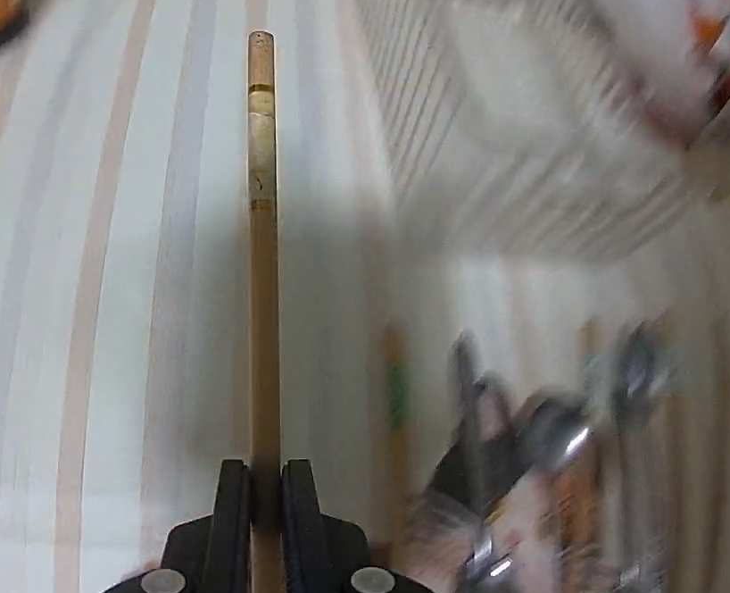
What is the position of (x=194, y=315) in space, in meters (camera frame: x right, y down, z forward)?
(-0.079, 0.009, 0.248)

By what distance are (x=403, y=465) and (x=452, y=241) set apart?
116 mm

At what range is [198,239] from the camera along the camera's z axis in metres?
0.26

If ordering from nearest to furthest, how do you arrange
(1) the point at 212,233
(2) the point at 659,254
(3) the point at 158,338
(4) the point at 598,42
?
(3) the point at 158,338 < (1) the point at 212,233 < (2) the point at 659,254 < (4) the point at 598,42

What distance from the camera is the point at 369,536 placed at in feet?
0.74

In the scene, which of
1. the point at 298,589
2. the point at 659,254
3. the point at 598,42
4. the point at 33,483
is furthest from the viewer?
the point at 598,42

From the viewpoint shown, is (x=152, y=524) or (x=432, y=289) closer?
(x=152, y=524)

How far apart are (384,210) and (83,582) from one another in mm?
238

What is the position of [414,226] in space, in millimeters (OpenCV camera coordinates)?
(27, -37, 289)

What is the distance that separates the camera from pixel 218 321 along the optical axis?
0.25m

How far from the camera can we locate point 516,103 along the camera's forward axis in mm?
361

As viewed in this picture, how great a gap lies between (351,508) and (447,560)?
5.3cm

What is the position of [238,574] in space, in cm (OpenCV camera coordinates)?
(-1.8, 4.2, 7.3)

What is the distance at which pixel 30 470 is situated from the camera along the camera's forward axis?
20.0cm

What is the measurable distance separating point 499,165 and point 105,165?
0.20m

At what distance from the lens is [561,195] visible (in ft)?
0.78

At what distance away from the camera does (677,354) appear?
30.9cm

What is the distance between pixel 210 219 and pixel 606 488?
0.25m

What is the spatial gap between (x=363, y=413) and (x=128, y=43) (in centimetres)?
27.7

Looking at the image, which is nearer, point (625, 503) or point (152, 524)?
point (152, 524)

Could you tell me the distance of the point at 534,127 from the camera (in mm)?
355

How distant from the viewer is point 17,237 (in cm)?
24.2
